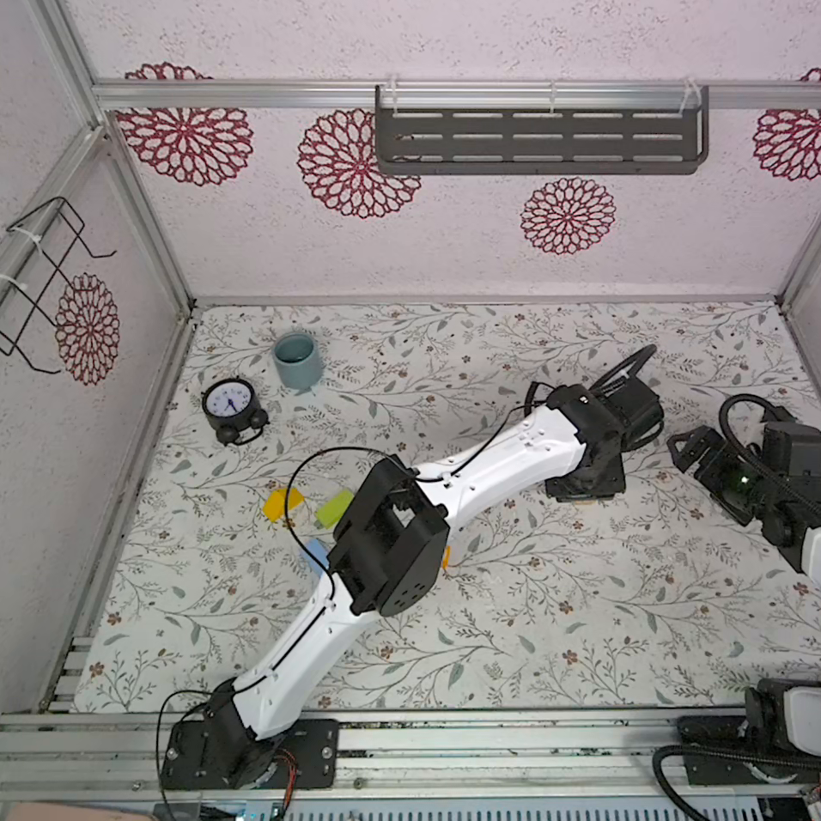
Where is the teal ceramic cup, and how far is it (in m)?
(299, 364), 1.064 m
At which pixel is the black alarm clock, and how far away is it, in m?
(231, 405), 1.050 m
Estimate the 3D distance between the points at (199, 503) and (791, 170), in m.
1.102
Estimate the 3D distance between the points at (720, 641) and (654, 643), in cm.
8.6
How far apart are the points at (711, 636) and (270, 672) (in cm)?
56.7
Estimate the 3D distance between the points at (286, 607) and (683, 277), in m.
0.934
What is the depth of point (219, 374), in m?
1.132
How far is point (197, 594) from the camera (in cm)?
88.0
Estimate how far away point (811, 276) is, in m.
1.212
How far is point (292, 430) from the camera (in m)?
1.051
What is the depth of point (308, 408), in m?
1.083
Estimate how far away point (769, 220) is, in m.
1.152
